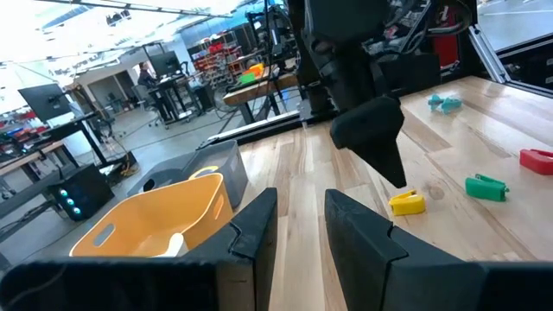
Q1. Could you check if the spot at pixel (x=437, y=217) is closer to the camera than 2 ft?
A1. Yes

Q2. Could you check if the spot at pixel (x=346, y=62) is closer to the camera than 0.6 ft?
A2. No

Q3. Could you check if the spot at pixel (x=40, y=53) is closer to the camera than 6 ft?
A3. No

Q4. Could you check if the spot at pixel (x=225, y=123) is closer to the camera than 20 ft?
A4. Yes

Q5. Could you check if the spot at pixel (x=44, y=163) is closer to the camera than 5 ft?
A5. No

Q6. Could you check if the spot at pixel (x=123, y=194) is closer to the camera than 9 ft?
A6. No

